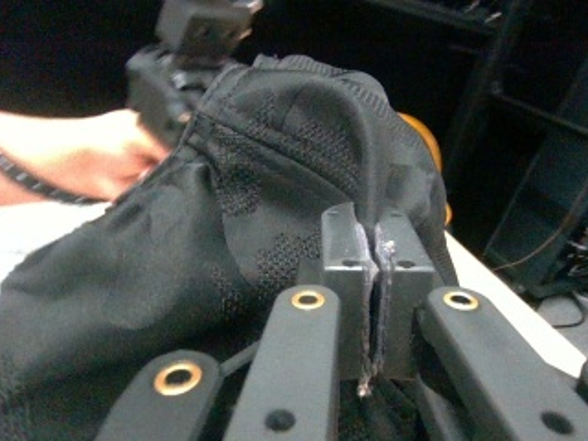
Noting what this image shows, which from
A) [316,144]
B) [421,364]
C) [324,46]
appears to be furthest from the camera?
[324,46]

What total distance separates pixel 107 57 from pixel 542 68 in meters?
1.39

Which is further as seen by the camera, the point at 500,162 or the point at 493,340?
the point at 500,162

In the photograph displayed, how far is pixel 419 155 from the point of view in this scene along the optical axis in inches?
6.00

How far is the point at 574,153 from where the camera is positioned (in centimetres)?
135.9

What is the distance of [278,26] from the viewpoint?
1.17m

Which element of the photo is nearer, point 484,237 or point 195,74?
point 195,74

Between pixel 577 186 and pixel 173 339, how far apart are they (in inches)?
65.18

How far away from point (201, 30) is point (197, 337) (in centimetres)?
18.3

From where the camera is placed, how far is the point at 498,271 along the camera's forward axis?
1.71 metres

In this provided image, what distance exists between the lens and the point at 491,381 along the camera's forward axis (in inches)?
2.06

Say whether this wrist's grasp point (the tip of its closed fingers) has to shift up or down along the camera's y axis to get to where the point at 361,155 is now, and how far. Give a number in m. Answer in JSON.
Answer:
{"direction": "up", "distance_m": 0.027}

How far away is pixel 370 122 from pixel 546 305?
2.00 meters

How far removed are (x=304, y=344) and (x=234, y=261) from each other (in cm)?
6.7

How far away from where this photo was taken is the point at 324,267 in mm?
82

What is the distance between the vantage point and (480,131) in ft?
5.06

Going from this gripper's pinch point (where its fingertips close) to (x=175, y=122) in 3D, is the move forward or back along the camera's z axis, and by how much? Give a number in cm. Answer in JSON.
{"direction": "forward", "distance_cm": 9.2}

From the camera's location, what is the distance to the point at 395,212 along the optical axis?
115mm

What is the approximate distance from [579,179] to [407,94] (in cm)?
69.4

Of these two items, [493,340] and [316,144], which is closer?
[493,340]

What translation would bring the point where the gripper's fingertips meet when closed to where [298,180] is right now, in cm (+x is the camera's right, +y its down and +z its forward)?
(-1.5, -1.9, 2.0)

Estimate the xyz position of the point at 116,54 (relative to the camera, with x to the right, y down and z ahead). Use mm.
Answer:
(-420, -396, 976)

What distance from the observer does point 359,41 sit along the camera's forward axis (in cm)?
125.0

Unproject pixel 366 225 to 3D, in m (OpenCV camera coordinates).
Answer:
(0.020, 0.001, 0.107)

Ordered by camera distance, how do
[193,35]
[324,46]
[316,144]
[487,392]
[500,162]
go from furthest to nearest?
1. [500,162]
2. [324,46]
3. [193,35]
4. [316,144]
5. [487,392]

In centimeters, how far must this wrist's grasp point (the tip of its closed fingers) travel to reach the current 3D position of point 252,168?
4.7

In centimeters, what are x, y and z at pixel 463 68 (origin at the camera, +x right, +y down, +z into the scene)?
(62.1, -55.4, 141.3)
